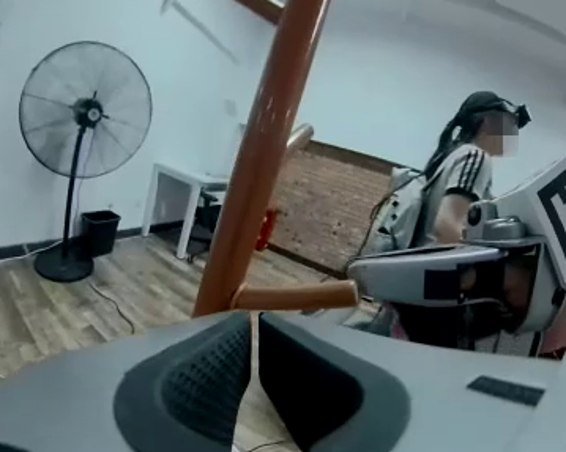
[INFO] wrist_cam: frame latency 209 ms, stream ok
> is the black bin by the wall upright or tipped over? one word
Upright
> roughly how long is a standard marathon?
About 42.2 km
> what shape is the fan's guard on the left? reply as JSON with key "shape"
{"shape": "round"}
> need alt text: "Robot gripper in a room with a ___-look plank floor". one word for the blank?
Wood
> How far would I have to move to get from the low peg @ [295, 296] to the standing fan @ [85, 118] in a straight line?
148.4 centimetres.
> What's the camera depth reading for the standing fan @ [85, 118]?
96.1 centimetres.
> the point at [372, 159] or the point at [103, 98] nearer to camera
The point at [103, 98].
> Please report the distance between the lens and the pole @ [287, 95].
14.0 centimetres.
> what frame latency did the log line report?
The log reported a frame latency of 209 ms.
